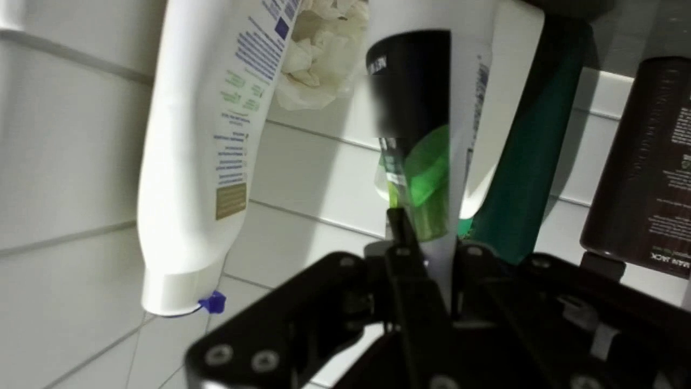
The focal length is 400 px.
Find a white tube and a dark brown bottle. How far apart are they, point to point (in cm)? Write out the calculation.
White tube: pixel (472, 81), depth ≈ 13.4 cm
Dark brown bottle: pixel (642, 172), depth ≈ 26.5 cm
Offset in the image plane ≈ 15.8 cm
Depth offset = 26.5 − 13.4 = 13.1 cm
Total distance = √(offset in the image plane² + depth offset²) = √(15.8² + 13.1²) = 20.5 cm
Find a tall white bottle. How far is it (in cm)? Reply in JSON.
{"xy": [195, 141], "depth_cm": 17.0}
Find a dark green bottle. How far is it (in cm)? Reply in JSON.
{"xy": [535, 156], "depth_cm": 24.5}
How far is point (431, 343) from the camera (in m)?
0.08
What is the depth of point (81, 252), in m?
0.17
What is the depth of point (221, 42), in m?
0.17
